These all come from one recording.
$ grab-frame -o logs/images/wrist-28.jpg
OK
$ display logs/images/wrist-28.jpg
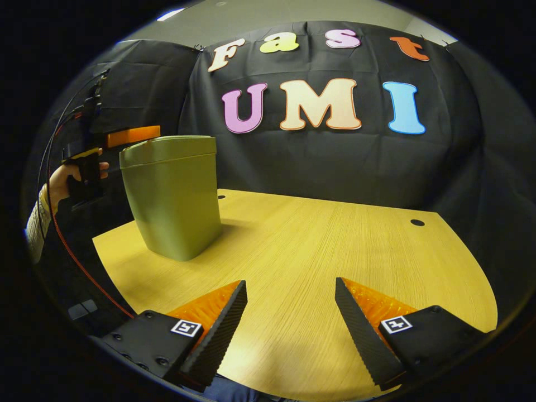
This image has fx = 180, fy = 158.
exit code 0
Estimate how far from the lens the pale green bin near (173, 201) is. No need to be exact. 31 cm
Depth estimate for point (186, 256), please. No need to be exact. 35 cm
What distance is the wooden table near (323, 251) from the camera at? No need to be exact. 37 cm
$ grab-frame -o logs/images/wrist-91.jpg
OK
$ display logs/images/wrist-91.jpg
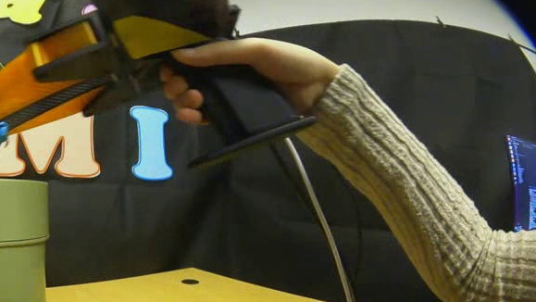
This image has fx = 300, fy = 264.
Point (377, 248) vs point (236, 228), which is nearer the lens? Point (377, 248)
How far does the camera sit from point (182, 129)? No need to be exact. 105 cm
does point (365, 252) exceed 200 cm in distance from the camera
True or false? False
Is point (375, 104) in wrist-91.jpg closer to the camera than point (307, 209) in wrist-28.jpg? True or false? True
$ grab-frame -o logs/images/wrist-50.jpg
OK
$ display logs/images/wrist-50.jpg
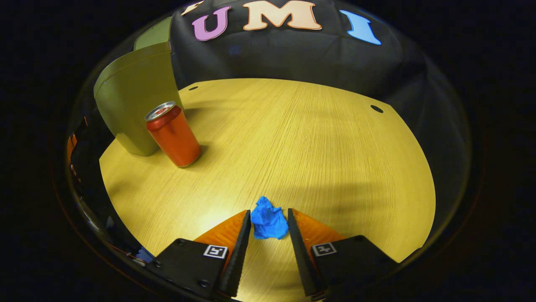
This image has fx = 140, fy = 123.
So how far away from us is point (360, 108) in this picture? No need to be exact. 33 cm
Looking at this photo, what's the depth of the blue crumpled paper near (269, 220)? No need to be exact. 14 cm
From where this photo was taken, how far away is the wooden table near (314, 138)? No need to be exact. 23 cm
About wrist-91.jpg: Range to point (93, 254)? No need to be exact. 67 cm
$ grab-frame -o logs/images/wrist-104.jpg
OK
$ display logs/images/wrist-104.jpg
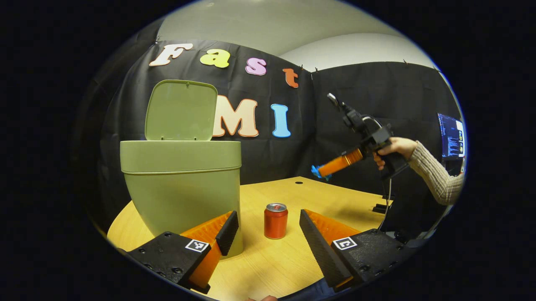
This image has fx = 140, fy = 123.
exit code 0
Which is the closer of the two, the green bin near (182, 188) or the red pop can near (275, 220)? The green bin
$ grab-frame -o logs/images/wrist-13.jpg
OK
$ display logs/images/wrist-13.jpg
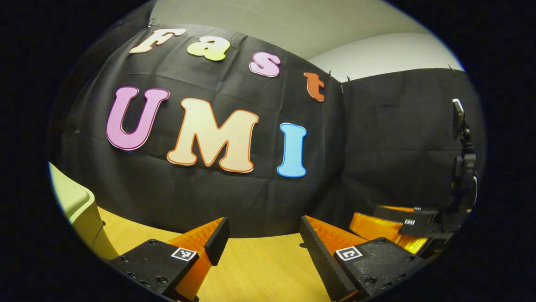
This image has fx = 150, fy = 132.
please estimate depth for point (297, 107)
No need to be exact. 74 cm
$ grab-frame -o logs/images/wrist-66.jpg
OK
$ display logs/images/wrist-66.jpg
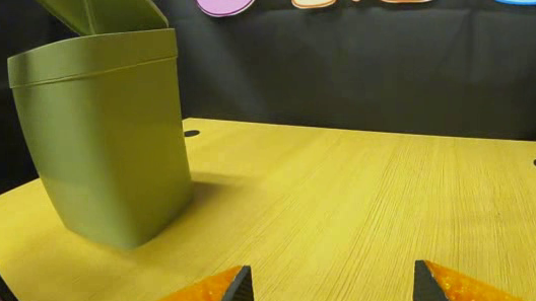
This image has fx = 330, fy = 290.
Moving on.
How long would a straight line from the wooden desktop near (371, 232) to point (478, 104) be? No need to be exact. 49 cm
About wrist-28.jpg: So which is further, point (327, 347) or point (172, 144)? Point (172, 144)
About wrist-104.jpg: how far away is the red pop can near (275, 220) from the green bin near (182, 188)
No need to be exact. 22 cm
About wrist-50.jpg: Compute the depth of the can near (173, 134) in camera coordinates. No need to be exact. 15 cm
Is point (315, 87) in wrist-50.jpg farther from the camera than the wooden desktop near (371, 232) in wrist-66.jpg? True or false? True
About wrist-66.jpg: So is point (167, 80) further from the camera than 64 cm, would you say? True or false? False
